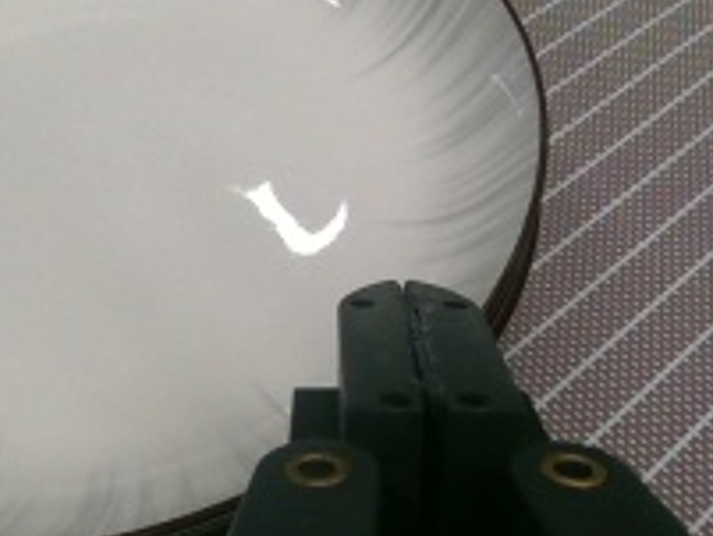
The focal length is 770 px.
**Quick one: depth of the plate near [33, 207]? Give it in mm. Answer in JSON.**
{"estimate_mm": 182}

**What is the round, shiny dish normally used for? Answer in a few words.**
Serving or holding food

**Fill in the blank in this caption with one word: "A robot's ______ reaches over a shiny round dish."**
Gripper

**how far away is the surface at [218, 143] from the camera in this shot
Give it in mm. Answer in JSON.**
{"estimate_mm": 194}

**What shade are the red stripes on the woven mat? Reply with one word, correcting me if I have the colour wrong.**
White

